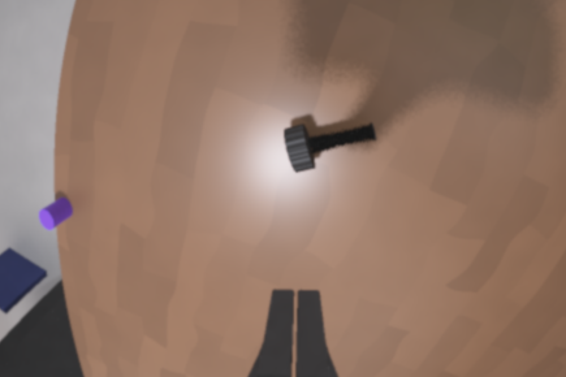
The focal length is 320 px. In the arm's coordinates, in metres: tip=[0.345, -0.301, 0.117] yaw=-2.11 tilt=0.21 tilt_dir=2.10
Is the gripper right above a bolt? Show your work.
Bolt: at (303, 146)
Spot straight below the gripper: (317, 183)
Offset right in the picture ≈ -0.007 m
Offset up in the picture ≈ 0.032 m
Picture right, in the arm's axes = (cos(yaw), sin(yaw)) = (cos(-2.11), sin(-2.11)) = (-0.513, -0.858)
Picture up, in the arm's axes = (-sin(yaw), cos(yaw)) = (0.858, -0.513)
Move = offset right × picture right + offset up × picture up = -0.007 × (-0.513, -0.858) + 0.032 × (0.858, -0.513) = (0.031, -0.010) m
New position = tip + move = (0.345, -0.301) + (0.031, -0.010) = (0.376, -0.311) m
Distance to move = √(0.031² + (-0.010)²) = 0.033 m
Lined up (within 0.02 m)? 0.033 ≥ 0.02, so no
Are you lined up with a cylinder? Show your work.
Cylinder: at (55, 213)
Spot straight below the gripper: (317, 183)
Offset right in the picture ≈ -0.230 m
Offset up in the picture ≈ -0.023 m
Picture right, in the arm's axes = (cos(yaw), sin(yaw)) = (cos(-2.11), sin(-2.11)) = (-0.513, -0.858)
Picture up, in the arm's axes = (-sin(yaw), cos(yaw)) = (0.858, -0.513)
Move = offset right × picture right + offset up × picture up = -0.230 × (-0.513, -0.858) + (-0.023) × (0.858, -0.513) = (0.098, 0.209) m
New position = tip + move = (0.345, -0.301) + (0.098, 0.209) = (0.443, -0.092) m
Distance to move = √(0.098² + 0.209²) = 0.231 m
Lined up (within 0.02 m)? 0.231 ≥ 0.02, so no
